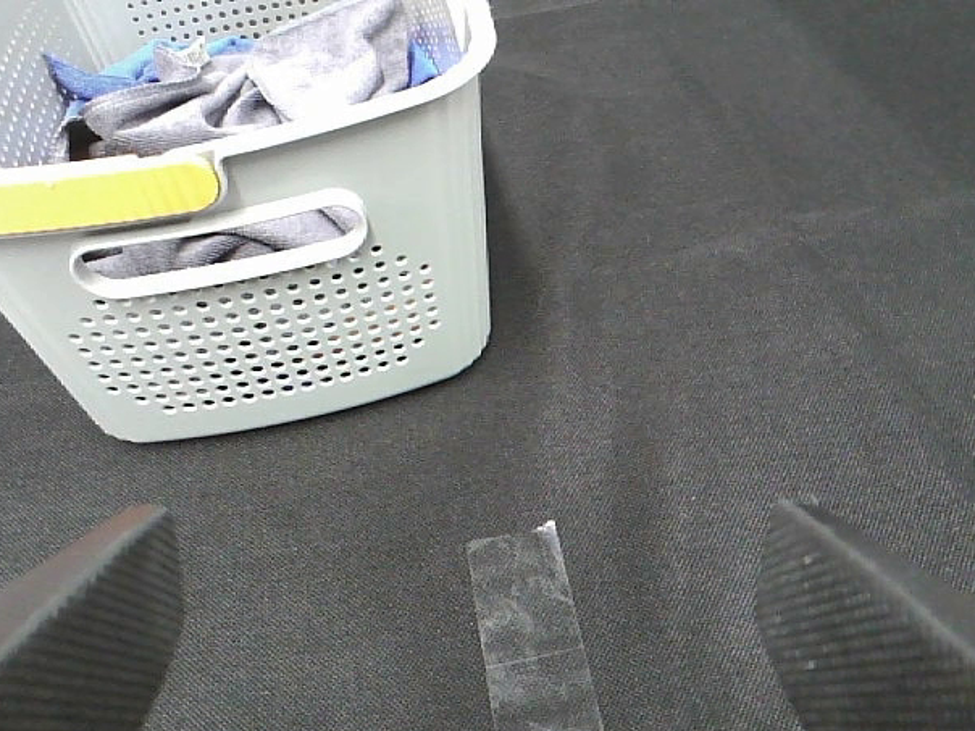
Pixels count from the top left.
the slate-grey towel at pixel (x=265, y=83) lateral displacement from the jaws = 117 millimetres to the left
finger alignment to the yellow strip at pixel (x=94, y=197) = 136 millimetres to the left, 21 millimetres up
the slate-grey towel at pixel (x=265, y=83) forward offset from fingertips along the approach axis = 406 millimetres
